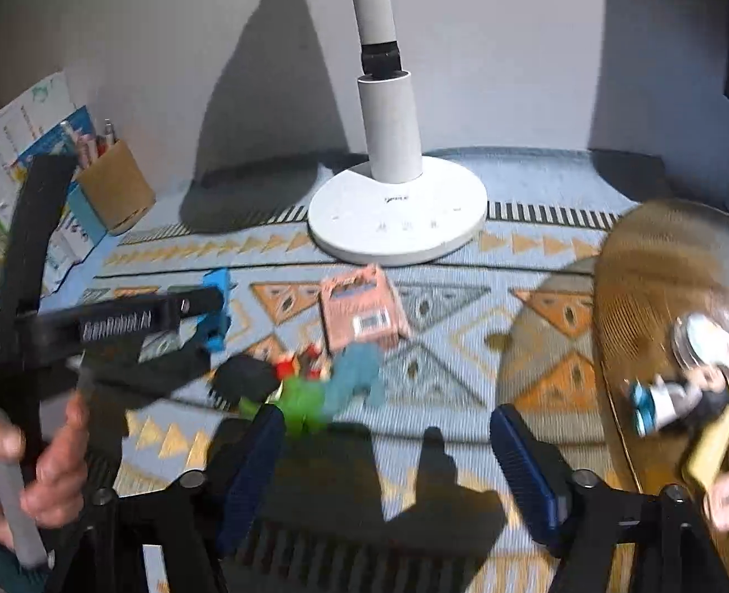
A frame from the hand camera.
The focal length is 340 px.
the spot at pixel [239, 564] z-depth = 13.0 centimetres
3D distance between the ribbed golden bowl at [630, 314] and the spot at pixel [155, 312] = 26.7 centimetres
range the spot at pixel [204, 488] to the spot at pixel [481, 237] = 25.2 centimetres
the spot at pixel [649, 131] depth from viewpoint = 24.2 centimetres
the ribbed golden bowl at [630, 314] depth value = 16.9 centimetres
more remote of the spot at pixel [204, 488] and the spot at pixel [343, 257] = the spot at pixel [343, 257]
